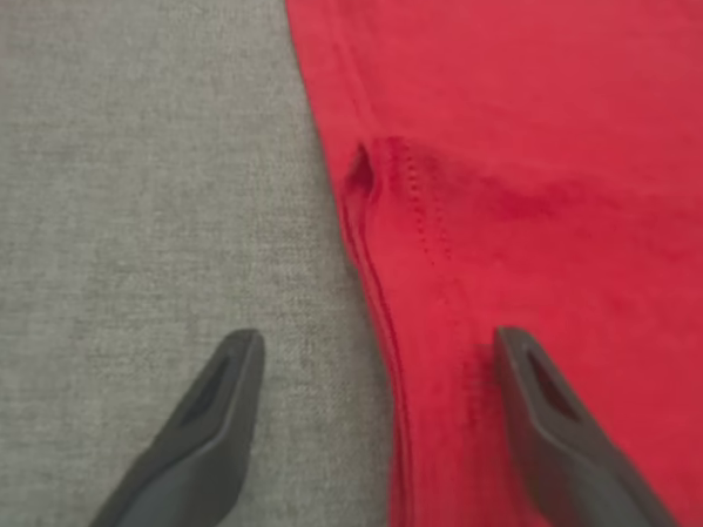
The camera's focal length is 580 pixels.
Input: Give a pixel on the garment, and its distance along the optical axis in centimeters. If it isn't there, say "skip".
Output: (x=694, y=243), 13.8cm
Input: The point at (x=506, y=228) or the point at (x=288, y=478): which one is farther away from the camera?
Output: the point at (x=506, y=228)
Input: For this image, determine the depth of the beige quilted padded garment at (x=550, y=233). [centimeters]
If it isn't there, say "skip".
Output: skip
